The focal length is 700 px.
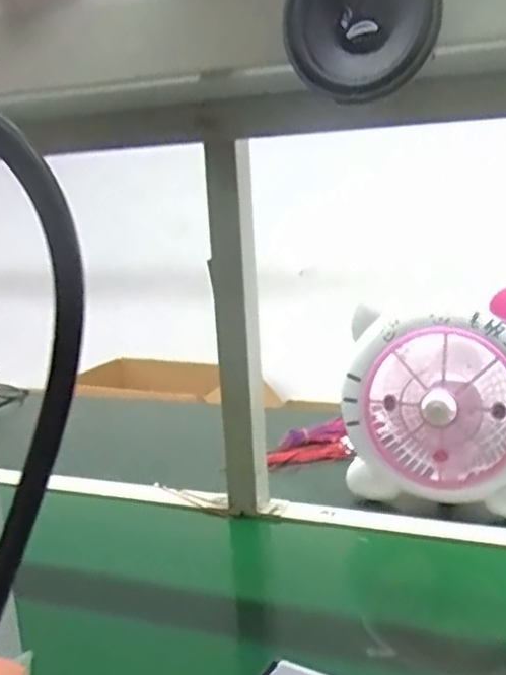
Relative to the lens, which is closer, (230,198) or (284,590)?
(230,198)

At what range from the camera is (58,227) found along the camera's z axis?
12.4 cm

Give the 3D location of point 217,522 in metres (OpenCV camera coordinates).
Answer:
(-0.046, 0.239, 0.908)

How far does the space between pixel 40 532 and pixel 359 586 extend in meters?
0.414

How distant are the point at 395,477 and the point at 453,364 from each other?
0.163m

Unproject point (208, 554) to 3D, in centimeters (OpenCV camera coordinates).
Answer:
(-5.7, 27.9, 89.9)

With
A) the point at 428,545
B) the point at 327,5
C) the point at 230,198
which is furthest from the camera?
the point at 428,545

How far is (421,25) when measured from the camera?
0.908ft

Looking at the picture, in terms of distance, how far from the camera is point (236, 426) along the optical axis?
0.886 m

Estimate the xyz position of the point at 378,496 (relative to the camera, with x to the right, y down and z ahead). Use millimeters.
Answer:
(160, 203, 885)

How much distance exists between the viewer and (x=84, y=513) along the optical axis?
0.933 metres

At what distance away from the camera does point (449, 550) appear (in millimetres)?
872

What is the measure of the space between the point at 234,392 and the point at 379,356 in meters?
0.184

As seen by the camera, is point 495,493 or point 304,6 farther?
point 495,493

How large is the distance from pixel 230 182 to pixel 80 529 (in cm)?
48.4

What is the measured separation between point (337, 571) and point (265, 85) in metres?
0.594

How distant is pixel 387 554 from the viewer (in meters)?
0.888

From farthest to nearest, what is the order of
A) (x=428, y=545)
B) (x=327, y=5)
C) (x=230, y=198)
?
(x=428, y=545)
(x=230, y=198)
(x=327, y=5)

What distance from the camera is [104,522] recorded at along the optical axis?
0.924 m

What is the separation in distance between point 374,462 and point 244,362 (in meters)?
0.209

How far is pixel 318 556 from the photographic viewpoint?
2.923 feet

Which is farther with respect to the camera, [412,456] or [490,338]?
[412,456]

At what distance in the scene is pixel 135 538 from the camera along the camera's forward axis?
91.4cm
